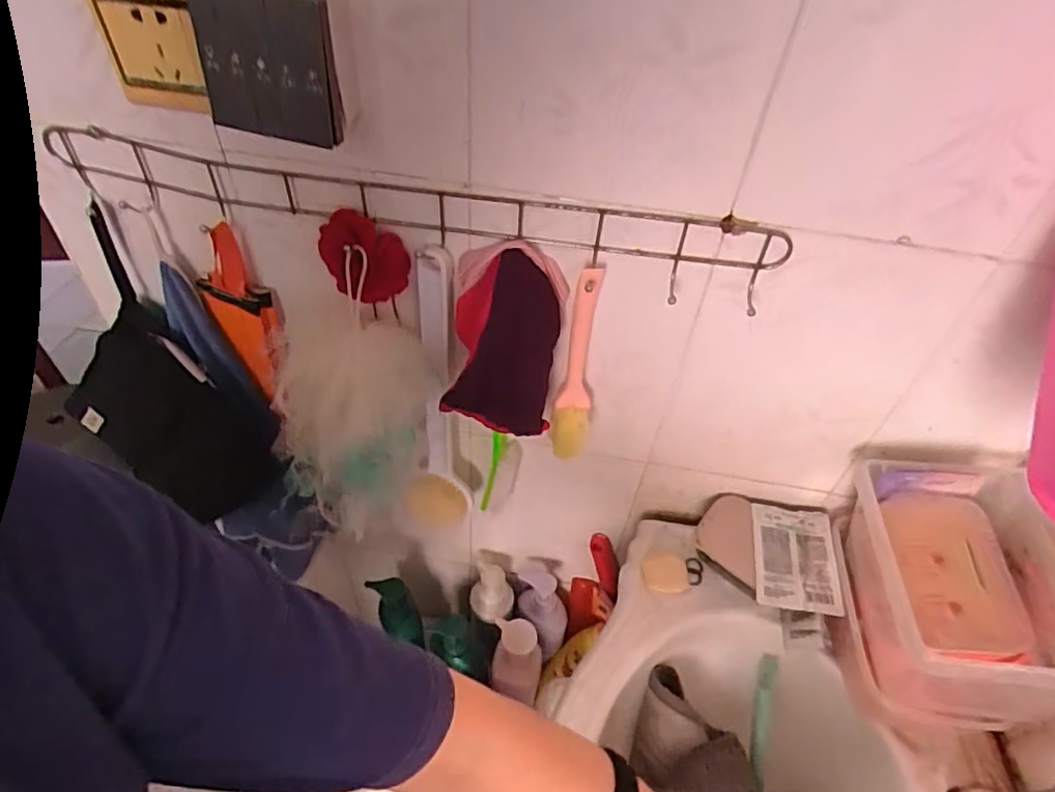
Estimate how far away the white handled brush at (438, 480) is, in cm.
58.5
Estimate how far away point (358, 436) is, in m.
0.512
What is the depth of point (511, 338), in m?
0.471
